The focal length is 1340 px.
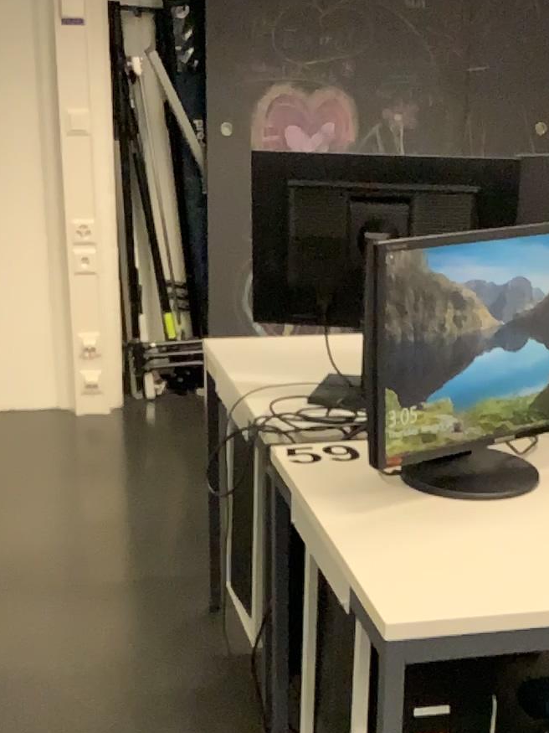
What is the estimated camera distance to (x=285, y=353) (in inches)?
122

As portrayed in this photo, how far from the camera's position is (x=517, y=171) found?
107 inches

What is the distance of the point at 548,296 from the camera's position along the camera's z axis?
231 centimetres

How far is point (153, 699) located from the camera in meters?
3.04

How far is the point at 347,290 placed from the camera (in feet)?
9.42

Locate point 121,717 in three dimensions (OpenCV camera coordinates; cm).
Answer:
(-34, 78, 295)

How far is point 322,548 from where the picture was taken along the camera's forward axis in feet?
6.80

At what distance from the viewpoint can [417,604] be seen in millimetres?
1859

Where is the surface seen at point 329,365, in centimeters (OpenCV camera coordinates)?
(12, 0, 307)

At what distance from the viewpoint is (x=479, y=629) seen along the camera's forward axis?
1.82 meters

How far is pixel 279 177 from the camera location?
2854 mm
